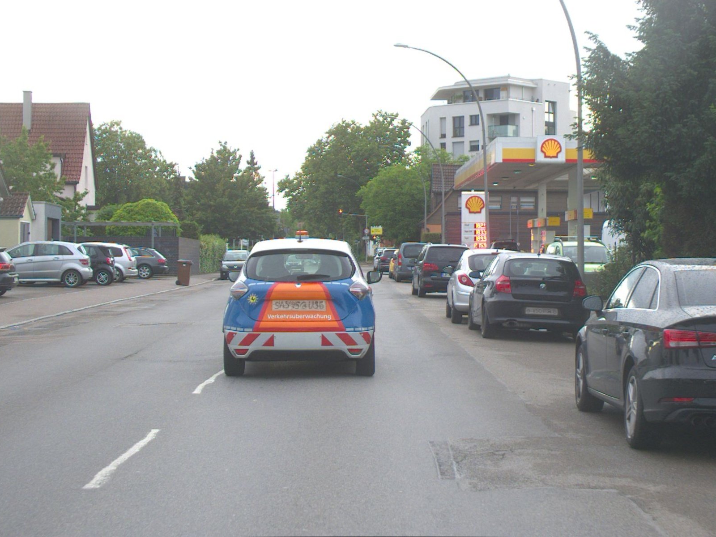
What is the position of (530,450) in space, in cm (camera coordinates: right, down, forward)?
(126, 132, 1118)

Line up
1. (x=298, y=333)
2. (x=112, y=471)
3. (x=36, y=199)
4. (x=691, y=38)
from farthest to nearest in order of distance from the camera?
(x=36, y=199) > (x=691, y=38) > (x=298, y=333) > (x=112, y=471)

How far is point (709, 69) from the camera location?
79.9 ft

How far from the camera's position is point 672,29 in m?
25.4

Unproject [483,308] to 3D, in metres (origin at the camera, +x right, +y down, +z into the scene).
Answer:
(2.25, 0.72, 27.57)

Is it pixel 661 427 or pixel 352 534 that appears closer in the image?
pixel 352 534

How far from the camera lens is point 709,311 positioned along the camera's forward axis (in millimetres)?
10740

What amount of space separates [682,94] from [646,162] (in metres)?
2.07

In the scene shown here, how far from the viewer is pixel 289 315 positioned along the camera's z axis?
16.3 m

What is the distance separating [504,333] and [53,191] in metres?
57.4

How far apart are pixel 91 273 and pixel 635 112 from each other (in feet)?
104

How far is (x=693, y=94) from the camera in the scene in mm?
24037

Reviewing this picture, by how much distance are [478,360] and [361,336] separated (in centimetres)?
333

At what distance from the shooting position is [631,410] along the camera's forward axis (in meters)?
11.7

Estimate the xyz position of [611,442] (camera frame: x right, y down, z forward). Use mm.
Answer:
(1931, 1317, 11701)

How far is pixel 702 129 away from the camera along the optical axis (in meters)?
23.7

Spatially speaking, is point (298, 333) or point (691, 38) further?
point (691, 38)

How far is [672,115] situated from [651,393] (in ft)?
43.3

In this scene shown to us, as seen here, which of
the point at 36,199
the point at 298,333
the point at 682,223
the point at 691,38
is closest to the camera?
the point at 298,333

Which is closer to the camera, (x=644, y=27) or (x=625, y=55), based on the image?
(x=625, y=55)

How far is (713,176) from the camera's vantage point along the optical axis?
23774 mm

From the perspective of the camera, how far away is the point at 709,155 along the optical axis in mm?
24035

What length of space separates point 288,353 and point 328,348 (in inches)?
18.7
